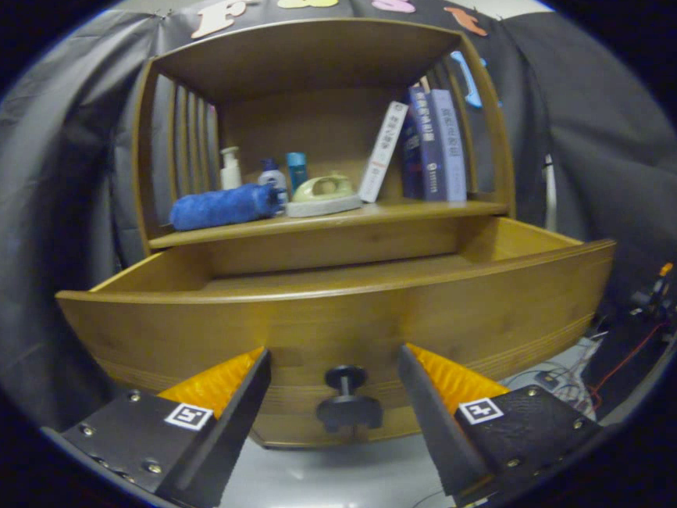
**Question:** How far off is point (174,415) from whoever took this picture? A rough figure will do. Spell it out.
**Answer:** six centimetres

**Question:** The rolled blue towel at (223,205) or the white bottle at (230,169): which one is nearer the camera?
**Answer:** the rolled blue towel

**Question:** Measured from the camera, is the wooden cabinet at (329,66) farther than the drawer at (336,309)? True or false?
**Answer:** true

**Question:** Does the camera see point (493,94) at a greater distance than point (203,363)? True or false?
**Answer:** true

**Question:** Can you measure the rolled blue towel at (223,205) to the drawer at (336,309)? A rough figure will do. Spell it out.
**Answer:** twenty-nine centimetres

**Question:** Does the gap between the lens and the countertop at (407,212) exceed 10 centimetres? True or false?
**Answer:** true

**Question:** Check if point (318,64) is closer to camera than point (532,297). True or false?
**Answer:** false

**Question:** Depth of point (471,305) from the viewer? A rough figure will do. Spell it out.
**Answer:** fourteen centimetres

